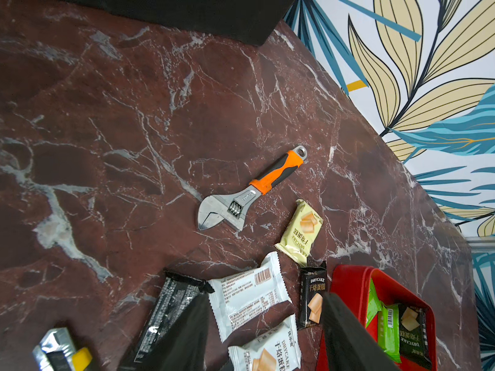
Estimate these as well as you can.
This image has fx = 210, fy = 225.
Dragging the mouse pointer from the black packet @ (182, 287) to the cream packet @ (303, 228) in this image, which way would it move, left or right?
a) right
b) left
a
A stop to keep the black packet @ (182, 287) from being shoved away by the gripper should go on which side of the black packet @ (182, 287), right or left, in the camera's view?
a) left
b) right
a
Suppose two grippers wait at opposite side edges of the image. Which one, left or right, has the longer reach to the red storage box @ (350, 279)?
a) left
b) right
a
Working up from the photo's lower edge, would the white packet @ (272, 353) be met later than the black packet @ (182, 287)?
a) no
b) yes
a
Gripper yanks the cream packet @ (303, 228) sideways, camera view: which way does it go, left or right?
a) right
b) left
b
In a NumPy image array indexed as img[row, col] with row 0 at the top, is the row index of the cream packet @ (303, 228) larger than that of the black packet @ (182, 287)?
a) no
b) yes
a
